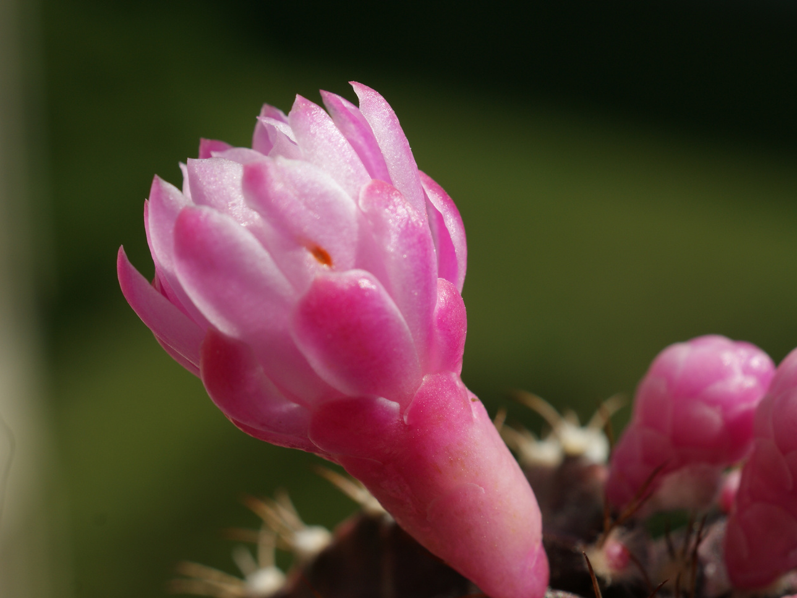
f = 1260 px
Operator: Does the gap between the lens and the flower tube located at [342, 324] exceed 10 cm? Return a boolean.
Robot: false
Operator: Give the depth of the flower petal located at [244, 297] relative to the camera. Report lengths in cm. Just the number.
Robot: 7.5
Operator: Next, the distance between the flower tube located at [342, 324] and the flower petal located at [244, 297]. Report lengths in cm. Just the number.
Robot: 0.6
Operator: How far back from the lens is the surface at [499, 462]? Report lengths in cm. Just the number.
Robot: 8.5
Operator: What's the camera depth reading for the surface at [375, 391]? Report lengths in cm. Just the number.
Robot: 7.8
